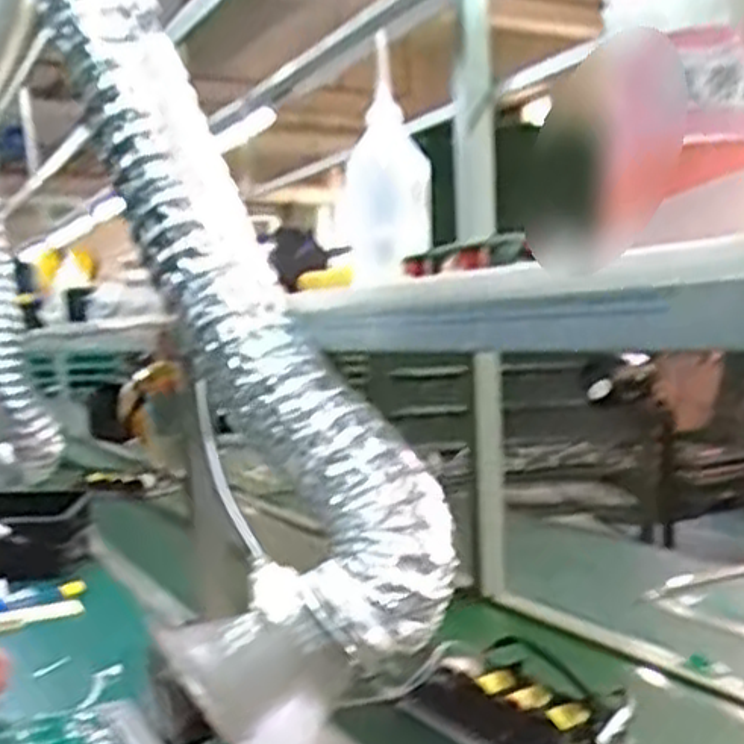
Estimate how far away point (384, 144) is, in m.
0.82
